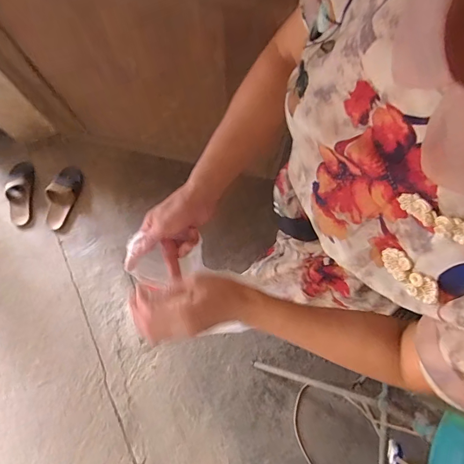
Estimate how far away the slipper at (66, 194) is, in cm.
138.5
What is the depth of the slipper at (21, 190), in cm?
136.6
